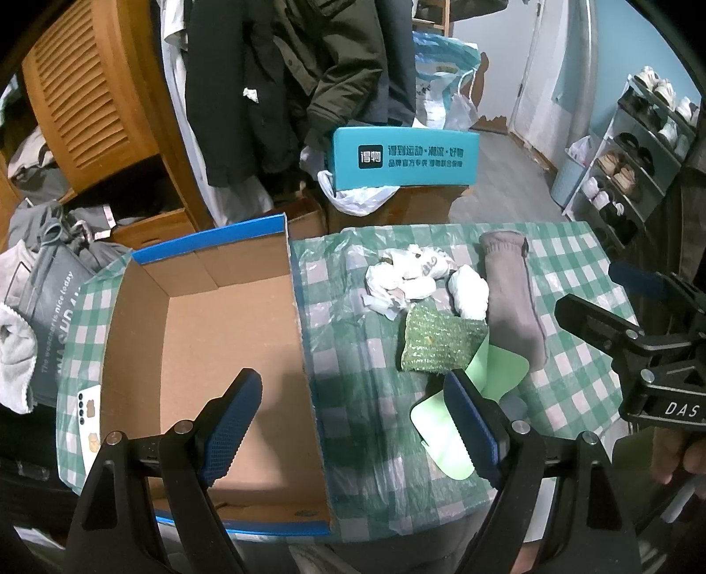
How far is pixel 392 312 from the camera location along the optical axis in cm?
32.8

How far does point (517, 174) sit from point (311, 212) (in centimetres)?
123.3

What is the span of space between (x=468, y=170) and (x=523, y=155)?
1.32m

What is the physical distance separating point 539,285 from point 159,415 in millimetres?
611

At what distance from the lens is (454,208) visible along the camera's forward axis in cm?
99.7

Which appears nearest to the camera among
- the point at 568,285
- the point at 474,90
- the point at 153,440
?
the point at 153,440

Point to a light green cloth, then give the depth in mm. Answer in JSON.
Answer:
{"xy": [441, 424], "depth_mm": 261}

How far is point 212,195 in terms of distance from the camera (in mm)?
622

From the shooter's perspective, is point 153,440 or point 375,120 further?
point 375,120

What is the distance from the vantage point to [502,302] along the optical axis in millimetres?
322

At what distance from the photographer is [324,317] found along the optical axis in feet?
1.11

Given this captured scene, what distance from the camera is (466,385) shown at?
9.3cm

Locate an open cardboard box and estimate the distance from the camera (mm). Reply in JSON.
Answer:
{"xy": [212, 345], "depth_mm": 323}

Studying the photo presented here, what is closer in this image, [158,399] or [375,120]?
[158,399]

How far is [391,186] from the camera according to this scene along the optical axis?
0.55m

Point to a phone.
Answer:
(91,420)

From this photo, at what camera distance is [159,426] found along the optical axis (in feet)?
0.84

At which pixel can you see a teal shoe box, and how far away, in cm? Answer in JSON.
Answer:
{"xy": [404, 157], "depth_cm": 51.0}

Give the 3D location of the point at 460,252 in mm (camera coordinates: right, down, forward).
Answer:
(172, -71, 398)

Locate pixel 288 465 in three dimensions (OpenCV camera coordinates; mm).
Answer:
(-69, 184, 250)

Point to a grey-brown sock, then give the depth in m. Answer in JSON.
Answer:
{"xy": [514, 300], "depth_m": 0.321}

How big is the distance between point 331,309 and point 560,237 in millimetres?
475

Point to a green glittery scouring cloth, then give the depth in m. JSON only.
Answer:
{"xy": [437, 340], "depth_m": 0.279}
